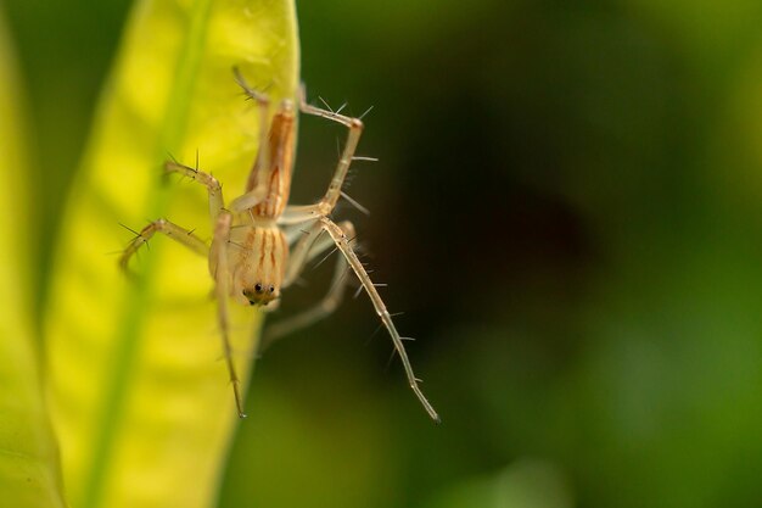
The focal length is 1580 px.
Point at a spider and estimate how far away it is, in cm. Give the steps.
Pixel: (275, 232)
Edge pixels: (234, 68), (438, 422)
Size in the image = √((438 − 234)² + (422 − 68)²) = 409 px
Physical size ≈ 1.5 cm
Depth = focal length × physical size ÷ size in the image = 1580 × 1.5 ÷ 409 = 5.8 cm
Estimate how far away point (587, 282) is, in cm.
7.3
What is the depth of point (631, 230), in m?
0.073
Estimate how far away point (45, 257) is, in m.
0.065
